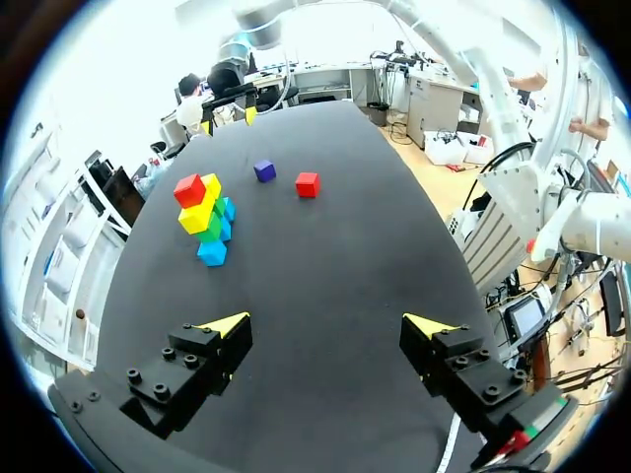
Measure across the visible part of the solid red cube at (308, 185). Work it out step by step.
Actual size ≈ 4.2 cm
Edges: (308, 172), (308, 197)
Size in pixels = 197 − 172 = 25 px
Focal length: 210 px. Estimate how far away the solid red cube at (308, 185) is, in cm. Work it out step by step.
Depth = focal length × actual size ÷ size in pixels = 210 × 4.2 ÷ 25 = 35.3 cm
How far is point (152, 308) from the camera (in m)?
0.24
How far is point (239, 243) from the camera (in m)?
0.30
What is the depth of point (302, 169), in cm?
39.9
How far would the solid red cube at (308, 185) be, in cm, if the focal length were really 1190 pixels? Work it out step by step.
Depth = focal length × actual size ÷ size in pixels = 1190 × 4.2 ÷ 25 = 199.9 cm
